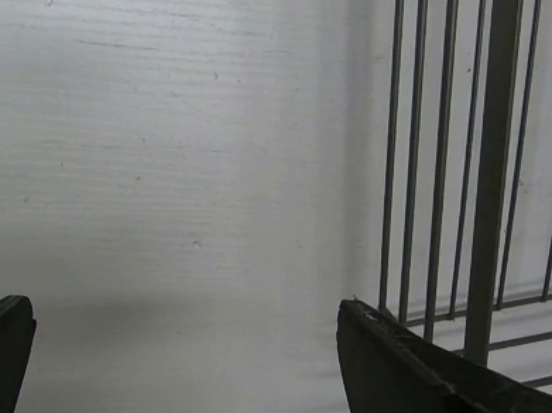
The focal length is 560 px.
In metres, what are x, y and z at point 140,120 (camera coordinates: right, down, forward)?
(-0.060, -0.038, 0.243)

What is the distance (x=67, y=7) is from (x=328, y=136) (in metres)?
0.13

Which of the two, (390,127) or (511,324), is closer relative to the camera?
(390,127)

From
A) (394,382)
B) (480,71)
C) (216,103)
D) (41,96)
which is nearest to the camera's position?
(394,382)

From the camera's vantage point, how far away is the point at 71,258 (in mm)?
245

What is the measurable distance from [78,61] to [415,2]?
160 millimetres

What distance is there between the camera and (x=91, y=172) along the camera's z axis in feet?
0.79

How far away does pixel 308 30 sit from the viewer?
10.34 inches

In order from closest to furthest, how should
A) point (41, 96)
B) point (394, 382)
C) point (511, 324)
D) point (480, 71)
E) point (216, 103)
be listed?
point (394, 382), point (41, 96), point (216, 103), point (480, 71), point (511, 324)

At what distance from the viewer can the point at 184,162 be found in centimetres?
25.5

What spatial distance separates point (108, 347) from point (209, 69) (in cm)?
14.1

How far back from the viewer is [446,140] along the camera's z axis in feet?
0.99

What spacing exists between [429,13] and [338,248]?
122mm

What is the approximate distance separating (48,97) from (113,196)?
5.1 cm

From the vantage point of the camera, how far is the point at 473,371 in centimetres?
9.7

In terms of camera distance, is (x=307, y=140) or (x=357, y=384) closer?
(x=357, y=384)

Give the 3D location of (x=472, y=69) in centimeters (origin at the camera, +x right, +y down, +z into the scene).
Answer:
(9.7, -6.8, 29.9)

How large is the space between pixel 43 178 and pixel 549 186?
0.28 meters

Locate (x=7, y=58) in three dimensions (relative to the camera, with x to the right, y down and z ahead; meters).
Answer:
(-0.109, -0.061, 0.218)

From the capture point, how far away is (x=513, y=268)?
342 millimetres

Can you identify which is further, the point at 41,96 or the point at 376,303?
the point at 376,303

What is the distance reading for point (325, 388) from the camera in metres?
0.31

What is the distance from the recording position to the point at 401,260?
311 mm
